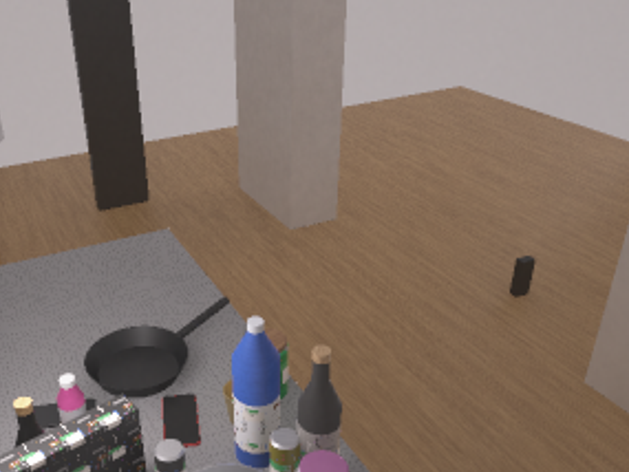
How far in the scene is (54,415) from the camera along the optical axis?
53.29 inches

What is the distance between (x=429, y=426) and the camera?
2758 millimetres

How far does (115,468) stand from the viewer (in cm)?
113.0

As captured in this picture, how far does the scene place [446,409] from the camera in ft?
9.378

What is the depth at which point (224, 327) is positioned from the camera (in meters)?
1.684

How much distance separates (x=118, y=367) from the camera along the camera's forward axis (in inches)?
59.66

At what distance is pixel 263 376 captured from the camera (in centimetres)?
117.4

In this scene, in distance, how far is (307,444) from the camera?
3.845 ft

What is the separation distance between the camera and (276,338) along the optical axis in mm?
1413
